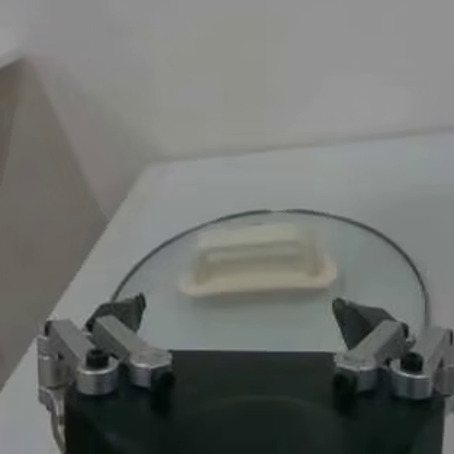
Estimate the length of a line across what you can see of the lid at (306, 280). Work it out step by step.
Real size ≈ 28.0 cm
Edges: (128, 277), (421, 283)
Apparent size = sqrt((421 - 128)^2 + (283 - 277)^2) = 293 px
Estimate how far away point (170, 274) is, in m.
0.482
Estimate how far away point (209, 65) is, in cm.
68.3
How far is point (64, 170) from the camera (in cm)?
79.8
